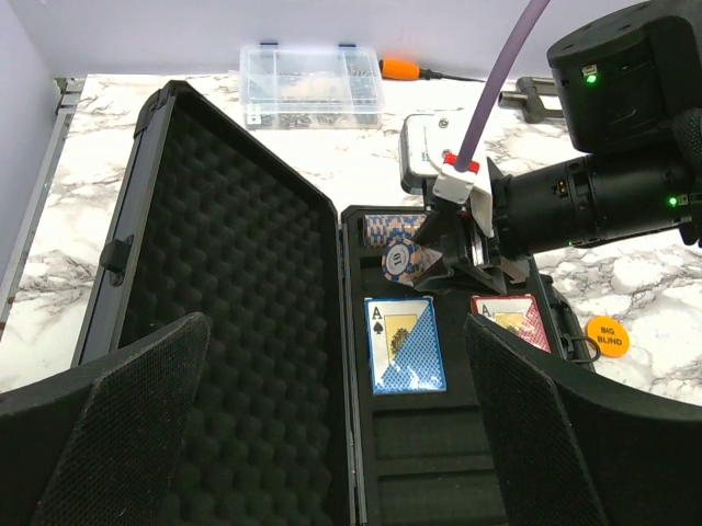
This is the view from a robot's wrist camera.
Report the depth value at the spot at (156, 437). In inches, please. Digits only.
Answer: 4.4
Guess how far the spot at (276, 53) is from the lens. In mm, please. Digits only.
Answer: 633
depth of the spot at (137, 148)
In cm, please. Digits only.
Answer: 30.2
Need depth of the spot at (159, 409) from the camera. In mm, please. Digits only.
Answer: 113
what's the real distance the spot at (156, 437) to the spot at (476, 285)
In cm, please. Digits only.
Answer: 27.8
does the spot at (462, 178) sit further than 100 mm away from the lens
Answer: Yes.
